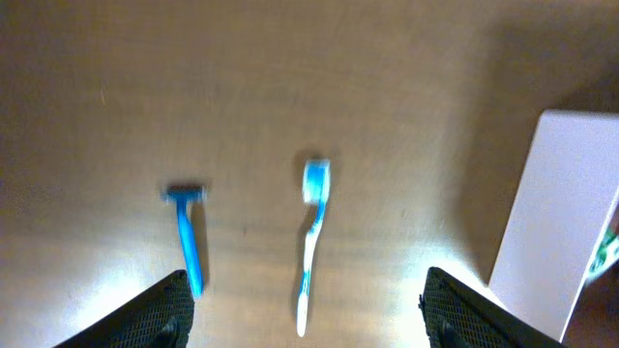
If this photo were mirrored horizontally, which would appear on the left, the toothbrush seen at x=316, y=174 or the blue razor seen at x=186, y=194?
the toothbrush
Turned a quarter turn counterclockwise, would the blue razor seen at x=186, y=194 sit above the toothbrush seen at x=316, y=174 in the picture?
no
